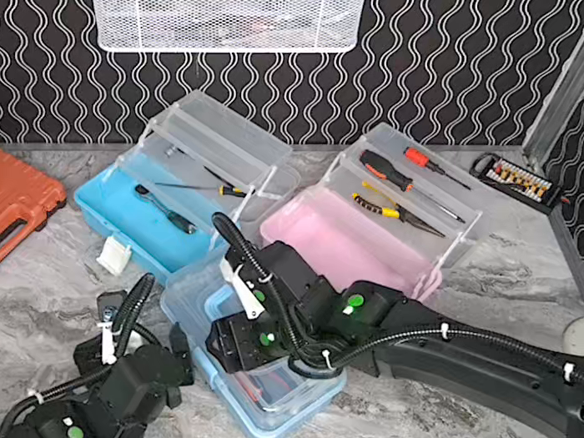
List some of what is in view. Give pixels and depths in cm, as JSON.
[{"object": "black bit set case", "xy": [526, 183], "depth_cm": 114.8}, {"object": "red small screwdriver", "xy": [420, 158], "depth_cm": 104.7}, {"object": "black orange screwdriver", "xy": [382, 168], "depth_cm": 102.3}]
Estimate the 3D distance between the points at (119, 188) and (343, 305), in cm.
60.3
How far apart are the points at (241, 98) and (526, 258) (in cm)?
57.7
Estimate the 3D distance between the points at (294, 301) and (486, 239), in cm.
59.5
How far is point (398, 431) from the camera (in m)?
0.88
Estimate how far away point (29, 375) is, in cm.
93.4
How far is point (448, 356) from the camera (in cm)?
52.5
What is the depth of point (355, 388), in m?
0.92
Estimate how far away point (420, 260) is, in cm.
98.7
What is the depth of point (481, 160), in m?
1.20
